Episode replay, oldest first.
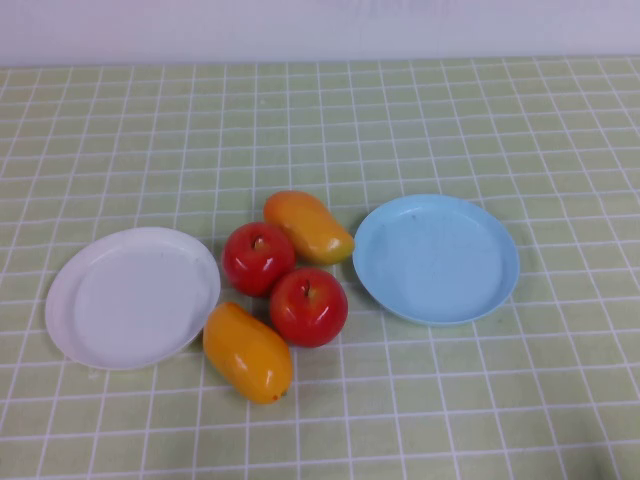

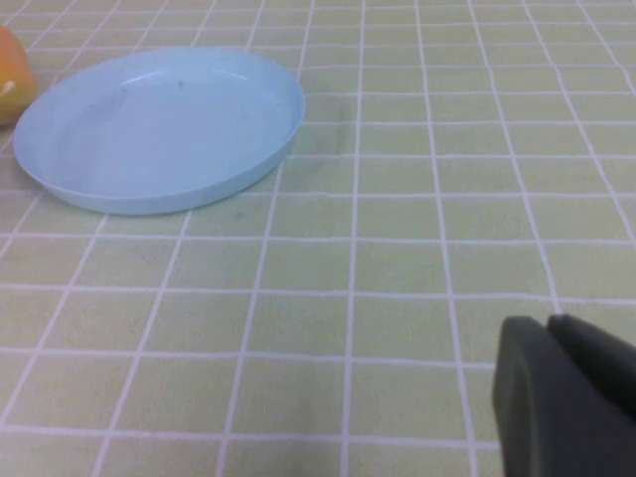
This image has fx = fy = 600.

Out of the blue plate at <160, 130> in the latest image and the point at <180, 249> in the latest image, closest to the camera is the point at <180, 249> in the latest image.
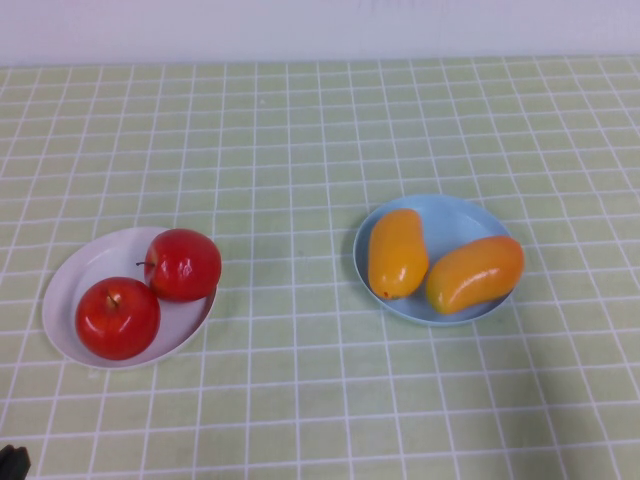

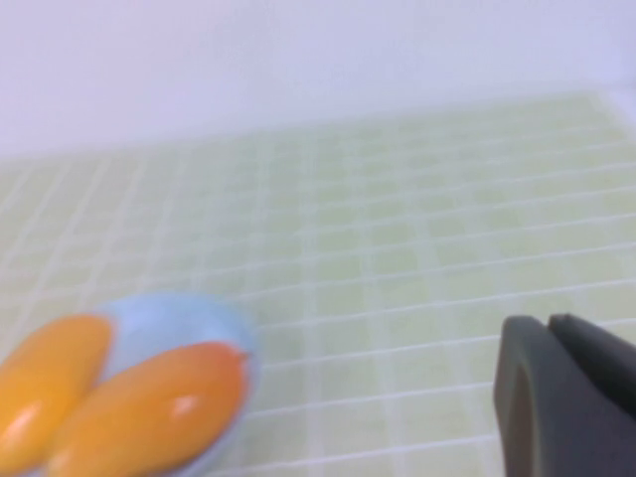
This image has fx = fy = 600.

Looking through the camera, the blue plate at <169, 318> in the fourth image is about 19 inches away.
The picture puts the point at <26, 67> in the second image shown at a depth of 18 inches.
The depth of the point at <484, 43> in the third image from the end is 21 inches.
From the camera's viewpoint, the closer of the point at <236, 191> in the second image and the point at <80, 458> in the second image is the point at <80, 458> in the second image.
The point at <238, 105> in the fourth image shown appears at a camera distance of 28 inches.
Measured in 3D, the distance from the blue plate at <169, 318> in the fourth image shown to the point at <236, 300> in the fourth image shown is 2 inches.
